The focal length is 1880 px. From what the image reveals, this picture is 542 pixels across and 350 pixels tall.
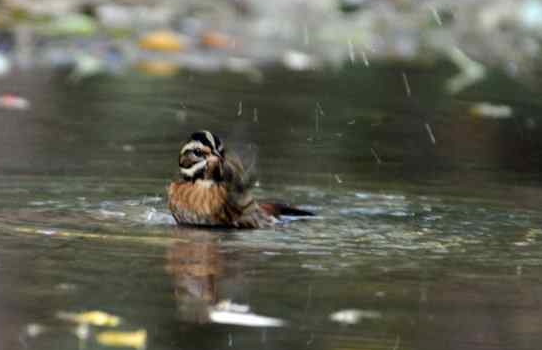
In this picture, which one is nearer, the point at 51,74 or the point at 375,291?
the point at 375,291

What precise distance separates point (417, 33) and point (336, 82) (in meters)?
3.44

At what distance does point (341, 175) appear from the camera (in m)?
9.90

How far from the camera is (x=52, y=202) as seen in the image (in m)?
8.60

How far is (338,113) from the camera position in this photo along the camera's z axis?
1242 cm

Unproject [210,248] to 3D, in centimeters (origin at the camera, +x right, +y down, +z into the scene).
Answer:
(-24, 30, 759)

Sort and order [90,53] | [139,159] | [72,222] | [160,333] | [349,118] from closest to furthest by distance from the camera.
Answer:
1. [160,333]
2. [72,222]
3. [139,159]
4. [349,118]
5. [90,53]

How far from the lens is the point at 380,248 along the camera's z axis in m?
7.66

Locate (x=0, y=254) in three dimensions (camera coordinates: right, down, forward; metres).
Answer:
(-1.04, 0.31, 7.20)

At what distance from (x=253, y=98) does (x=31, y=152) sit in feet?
10.1

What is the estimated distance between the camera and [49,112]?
11.9 metres

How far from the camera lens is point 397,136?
1169 cm

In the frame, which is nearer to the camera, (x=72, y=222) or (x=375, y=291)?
(x=375, y=291)

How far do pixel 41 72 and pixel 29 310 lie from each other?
7.67 metres

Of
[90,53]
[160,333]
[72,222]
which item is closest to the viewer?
[160,333]

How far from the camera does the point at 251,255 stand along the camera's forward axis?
291 inches

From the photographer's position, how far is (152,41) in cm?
1505

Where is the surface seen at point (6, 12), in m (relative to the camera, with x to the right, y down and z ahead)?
(-2.18, -1.34, 15.52)

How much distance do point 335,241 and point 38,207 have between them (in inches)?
57.6

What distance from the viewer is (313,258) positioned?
7368 mm

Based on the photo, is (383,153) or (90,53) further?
(90,53)

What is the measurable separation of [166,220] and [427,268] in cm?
157

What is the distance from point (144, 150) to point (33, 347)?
5078 mm
